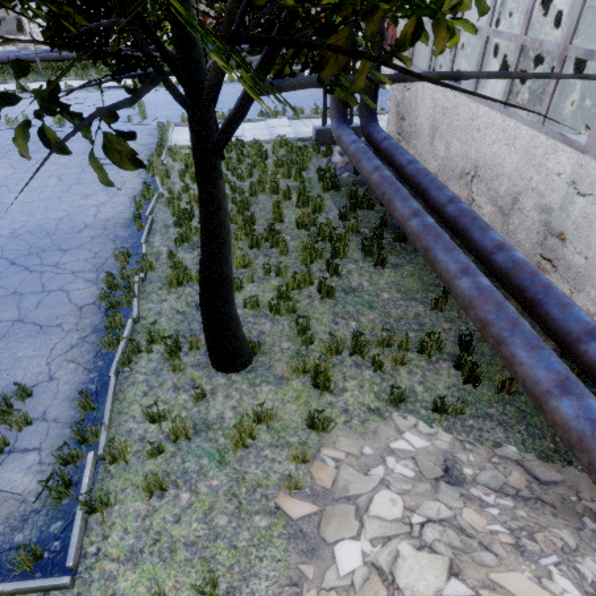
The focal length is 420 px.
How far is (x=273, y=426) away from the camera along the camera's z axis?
6008 millimetres

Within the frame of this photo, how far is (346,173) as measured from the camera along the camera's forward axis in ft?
46.5

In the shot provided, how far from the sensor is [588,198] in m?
6.96

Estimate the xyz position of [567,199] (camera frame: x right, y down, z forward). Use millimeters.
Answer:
(4559, -1616, 7401)

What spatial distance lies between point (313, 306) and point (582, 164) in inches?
197

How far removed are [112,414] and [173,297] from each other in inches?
120

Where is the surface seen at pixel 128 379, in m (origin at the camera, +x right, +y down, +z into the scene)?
(-2.80, 1.36, 6.83)

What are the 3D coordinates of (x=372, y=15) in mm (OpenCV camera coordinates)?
(457, -1723, 2816)

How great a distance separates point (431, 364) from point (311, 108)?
16.0m

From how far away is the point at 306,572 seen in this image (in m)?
4.35

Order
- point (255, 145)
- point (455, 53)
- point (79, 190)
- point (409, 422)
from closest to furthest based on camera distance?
point (409, 422), point (455, 53), point (79, 190), point (255, 145)

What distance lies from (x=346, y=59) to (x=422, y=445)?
476 cm

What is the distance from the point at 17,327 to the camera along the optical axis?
7.96 metres

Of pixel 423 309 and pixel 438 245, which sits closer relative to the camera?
pixel 438 245

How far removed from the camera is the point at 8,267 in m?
9.77

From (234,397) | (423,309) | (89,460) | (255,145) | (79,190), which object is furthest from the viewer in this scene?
(255,145)

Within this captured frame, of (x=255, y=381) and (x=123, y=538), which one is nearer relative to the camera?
(x=123, y=538)

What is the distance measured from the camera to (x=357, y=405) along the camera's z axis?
6311mm

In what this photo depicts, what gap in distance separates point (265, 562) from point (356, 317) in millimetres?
4690

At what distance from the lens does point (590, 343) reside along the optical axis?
5.60 meters

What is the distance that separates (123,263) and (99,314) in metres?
1.83

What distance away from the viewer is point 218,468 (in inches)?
215

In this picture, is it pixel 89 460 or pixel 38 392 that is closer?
pixel 89 460
